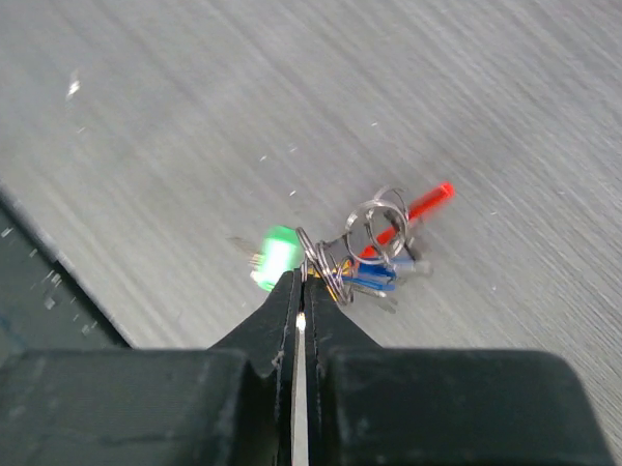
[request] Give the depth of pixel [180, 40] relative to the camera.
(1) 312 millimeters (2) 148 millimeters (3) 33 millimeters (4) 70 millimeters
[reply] (1)
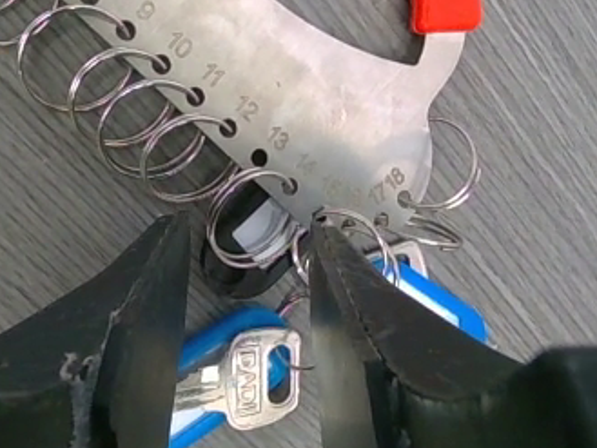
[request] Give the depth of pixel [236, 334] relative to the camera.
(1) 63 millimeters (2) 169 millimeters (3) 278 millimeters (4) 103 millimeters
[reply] (2)
